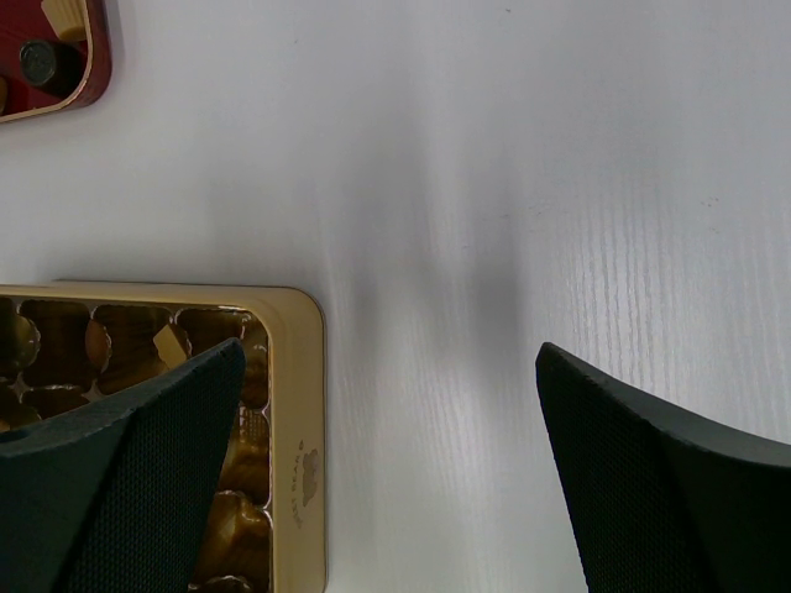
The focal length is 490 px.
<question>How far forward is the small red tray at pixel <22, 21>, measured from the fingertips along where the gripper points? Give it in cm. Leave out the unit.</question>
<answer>20.3</answer>
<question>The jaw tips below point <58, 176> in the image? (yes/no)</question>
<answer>Yes</answer>
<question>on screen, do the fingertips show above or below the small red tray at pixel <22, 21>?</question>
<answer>Below</answer>
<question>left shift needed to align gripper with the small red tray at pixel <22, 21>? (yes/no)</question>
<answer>Yes</answer>
